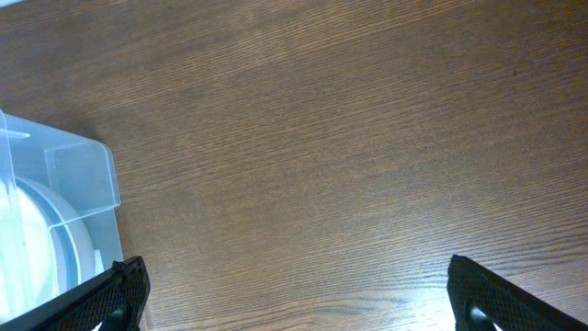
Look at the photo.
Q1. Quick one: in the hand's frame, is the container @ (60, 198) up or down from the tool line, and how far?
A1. Down: 8.2 cm

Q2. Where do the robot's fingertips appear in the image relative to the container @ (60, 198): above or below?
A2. Below

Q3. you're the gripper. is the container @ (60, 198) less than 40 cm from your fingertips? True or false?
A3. True

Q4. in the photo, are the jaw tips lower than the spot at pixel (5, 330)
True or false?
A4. False

